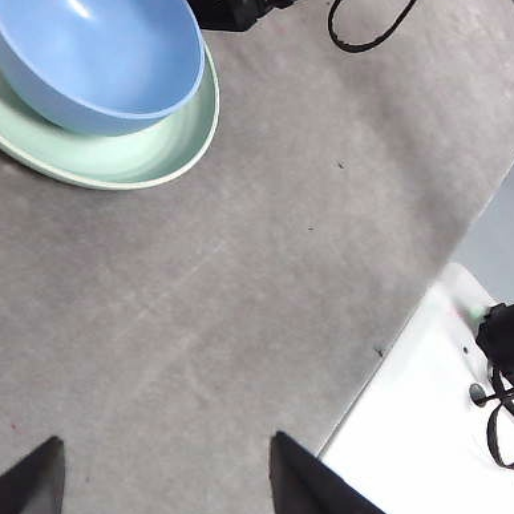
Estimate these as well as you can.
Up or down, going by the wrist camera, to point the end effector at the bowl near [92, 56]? up
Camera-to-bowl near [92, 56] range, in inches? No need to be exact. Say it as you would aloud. sixteen inches
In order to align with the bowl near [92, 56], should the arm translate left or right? left
